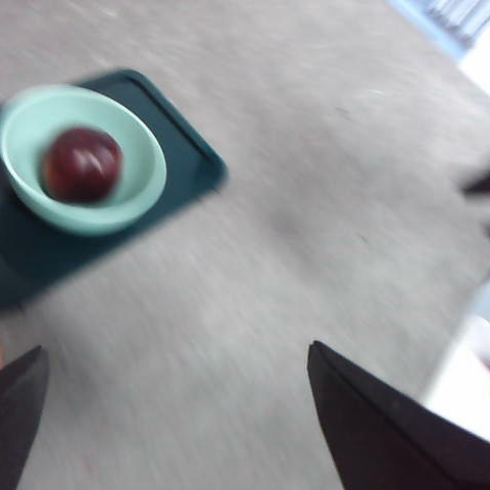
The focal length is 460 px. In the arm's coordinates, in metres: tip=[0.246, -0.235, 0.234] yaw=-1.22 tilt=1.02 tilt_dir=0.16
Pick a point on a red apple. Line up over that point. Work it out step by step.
Red apple: at (81, 170)
Where the gripper would land: (81, 489)
Offset right in the picture ≈ -0.033 m
Offset up in the picture ≈ 0.201 m
Picture right, in the arm's axes = (cos(yaw), sin(yaw)) = (cos(-1.22), sin(-1.22)) = (0.344, -0.939)
Picture up, in the arm's axes = (-sin(yaw), cos(yaw)) = (0.939, 0.344)
Move = offset right × picture right + offset up × picture up = -0.033 × (0.344, -0.939) + 0.201 × (0.939, 0.344) = (0.177, 0.100) m
Target = tip + move = (0.246, -0.235) + (0.177, 0.100) = (0.423, -0.135) m
Distance to move = √(0.177² + 0.100²) = 0.203 m
Lined up before the move (within 0.02 m)? 0.203 ≥ 0.02, so no
